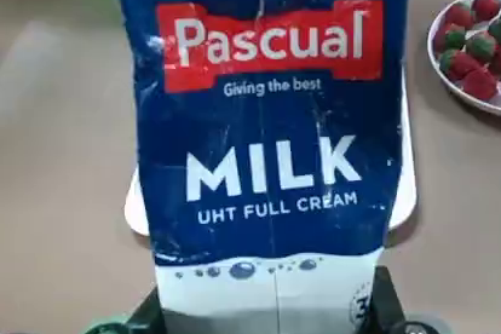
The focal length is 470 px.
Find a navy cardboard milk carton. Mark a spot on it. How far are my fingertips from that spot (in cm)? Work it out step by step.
Where the fingertips would meet: at (280, 283), depth ≈ 15.6 cm
Navy cardboard milk carton: at (265, 13), depth ≈ 9.2 cm
Forward = object depth - fingertip depth = 9.2 - 15.6 = -6.4 cm
Right of the fingertips ≈ 0.0 cm
Down from the fingertips ≈ -7.5 cm
Total distance = √(forward² + right² + down²) = √((-6.4)² + 0.0² + (-7.5)²) = 9.9 cm
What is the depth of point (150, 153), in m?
0.097
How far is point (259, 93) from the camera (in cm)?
9.7
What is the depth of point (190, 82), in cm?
9.4
